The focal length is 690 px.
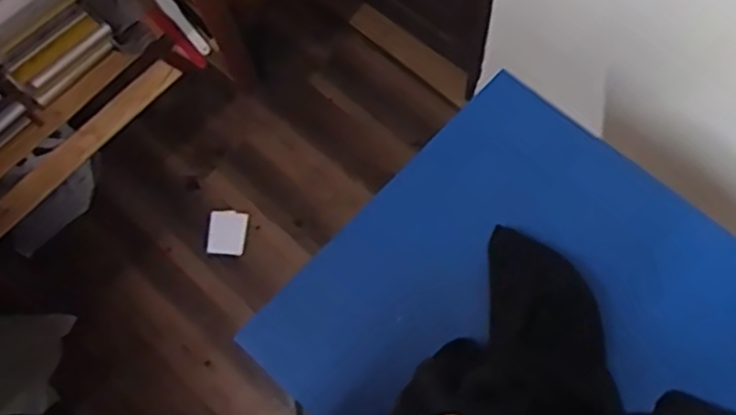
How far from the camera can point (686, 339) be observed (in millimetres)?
824

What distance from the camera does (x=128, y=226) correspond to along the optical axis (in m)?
1.75

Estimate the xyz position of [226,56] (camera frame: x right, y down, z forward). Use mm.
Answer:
(-367, -393, 1806)

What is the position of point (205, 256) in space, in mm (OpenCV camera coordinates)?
(-405, 122, 1736)

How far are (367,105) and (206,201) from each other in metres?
0.58

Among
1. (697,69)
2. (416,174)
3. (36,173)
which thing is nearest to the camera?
(416,174)

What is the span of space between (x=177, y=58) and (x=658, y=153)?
1056 millimetres

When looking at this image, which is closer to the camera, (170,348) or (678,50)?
(678,50)

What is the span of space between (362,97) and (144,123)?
0.63 m

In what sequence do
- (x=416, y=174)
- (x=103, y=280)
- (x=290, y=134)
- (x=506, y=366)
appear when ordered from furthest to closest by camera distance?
(x=290, y=134) → (x=103, y=280) → (x=416, y=174) → (x=506, y=366)

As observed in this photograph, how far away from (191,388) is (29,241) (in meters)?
0.55

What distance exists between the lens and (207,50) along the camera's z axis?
1.61 meters

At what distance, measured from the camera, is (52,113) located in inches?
62.64

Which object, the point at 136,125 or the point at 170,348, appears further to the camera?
the point at 136,125

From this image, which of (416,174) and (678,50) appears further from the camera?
(678,50)

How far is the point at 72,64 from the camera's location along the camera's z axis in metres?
1.57

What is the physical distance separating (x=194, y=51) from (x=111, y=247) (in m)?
0.52

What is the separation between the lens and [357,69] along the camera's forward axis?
2057 mm

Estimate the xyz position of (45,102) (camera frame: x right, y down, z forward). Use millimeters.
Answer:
(-727, -235, 1563)

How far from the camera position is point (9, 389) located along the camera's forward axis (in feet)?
4.38

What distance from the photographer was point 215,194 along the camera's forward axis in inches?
70.39

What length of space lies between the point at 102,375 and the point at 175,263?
0.31 metres

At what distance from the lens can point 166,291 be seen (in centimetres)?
167.9
